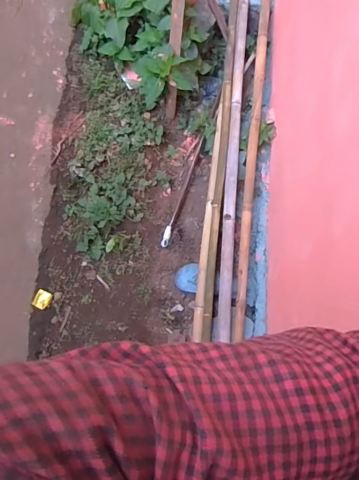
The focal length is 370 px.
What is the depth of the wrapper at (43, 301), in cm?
137.6
